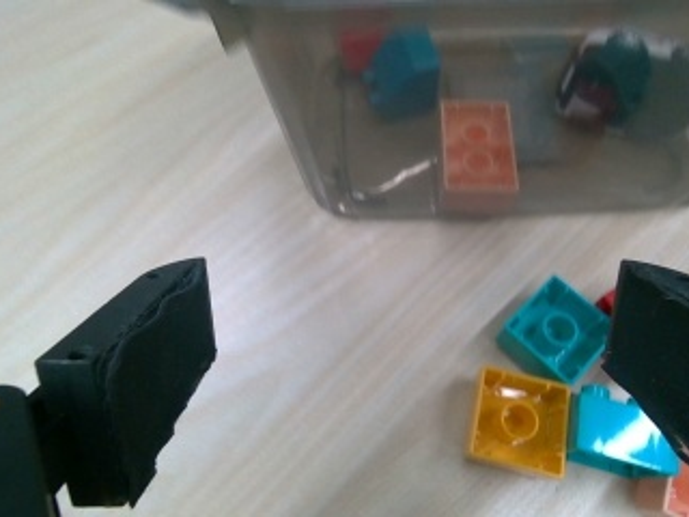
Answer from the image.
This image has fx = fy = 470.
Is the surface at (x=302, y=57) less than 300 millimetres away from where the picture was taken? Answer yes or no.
Yes.
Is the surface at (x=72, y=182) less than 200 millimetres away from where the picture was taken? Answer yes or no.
No.
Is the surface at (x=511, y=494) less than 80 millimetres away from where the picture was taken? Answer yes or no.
No.
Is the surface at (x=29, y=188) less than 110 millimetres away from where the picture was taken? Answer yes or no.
No.
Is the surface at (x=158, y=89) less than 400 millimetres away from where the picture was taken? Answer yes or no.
Yes.
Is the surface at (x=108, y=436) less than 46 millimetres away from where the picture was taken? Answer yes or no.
No.
